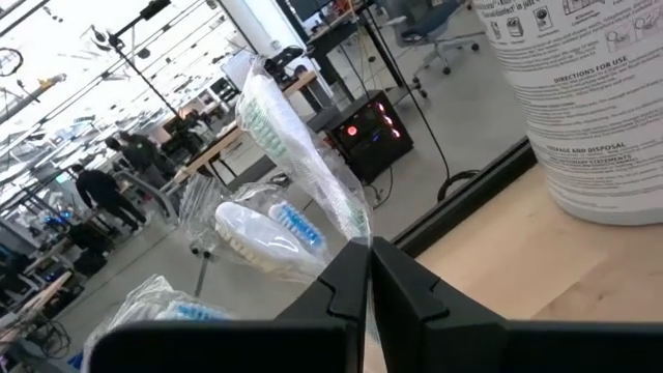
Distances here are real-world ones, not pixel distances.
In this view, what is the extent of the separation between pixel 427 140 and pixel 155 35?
3.446 meters

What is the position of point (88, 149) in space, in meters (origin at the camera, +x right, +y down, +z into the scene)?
(-3.133, -0.510, 4.238)

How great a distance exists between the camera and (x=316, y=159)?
114 millimetres

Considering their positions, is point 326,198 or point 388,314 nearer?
point 388,314

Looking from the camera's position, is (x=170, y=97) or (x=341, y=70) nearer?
(x=341, y=70)

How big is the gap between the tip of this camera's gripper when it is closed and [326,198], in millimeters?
21

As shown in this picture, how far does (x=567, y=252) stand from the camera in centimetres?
23.0

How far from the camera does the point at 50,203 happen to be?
14.115ft

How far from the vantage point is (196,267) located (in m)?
3.135

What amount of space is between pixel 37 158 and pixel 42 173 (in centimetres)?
20.5

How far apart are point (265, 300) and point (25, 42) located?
4068 millimetres

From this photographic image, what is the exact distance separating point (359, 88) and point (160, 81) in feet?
8.427

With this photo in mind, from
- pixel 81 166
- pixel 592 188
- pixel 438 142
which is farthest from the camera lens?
pixel 81 166

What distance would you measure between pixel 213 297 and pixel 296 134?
2645mm

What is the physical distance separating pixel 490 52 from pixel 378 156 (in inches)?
61.43

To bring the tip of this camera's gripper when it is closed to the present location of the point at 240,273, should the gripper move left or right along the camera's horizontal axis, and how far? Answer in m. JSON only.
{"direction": "left", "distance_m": 0.714}

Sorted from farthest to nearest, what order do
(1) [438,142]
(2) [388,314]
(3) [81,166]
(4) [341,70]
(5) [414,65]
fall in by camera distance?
(3) [81,166], (5) [414,65], (4) [341,70], (1) [438,142], (2) [388,314]

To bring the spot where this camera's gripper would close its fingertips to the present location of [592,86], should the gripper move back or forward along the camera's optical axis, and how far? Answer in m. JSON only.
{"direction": "forward", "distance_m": 0.063}

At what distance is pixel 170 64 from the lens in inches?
159.35

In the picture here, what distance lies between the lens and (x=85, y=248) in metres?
4.618

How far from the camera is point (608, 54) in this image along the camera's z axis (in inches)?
6.34

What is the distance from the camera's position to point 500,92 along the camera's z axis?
2271mm

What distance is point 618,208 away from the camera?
0.209 metres

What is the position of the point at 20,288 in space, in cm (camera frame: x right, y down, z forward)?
(-377.5, 118.8, 399.9)

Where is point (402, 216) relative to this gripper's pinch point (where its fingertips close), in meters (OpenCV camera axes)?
(0.369, 0.127, 1.758)

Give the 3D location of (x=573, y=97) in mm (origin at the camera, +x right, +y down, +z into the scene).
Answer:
(130, -50, 181)

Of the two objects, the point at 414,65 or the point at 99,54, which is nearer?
the point at 414,65
